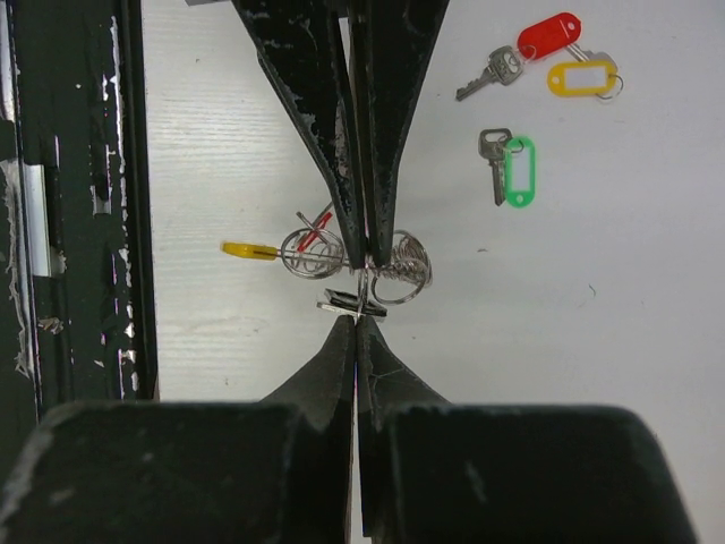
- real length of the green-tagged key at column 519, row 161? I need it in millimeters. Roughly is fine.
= 49
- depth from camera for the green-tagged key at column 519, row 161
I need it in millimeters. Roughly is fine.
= 307
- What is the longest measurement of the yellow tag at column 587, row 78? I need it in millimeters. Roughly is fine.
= 49
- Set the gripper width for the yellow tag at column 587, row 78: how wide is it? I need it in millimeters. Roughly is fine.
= 22
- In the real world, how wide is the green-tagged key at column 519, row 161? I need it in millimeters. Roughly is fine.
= 22
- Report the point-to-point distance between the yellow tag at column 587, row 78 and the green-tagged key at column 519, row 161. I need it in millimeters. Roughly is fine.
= 76
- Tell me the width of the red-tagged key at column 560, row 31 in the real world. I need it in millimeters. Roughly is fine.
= 22
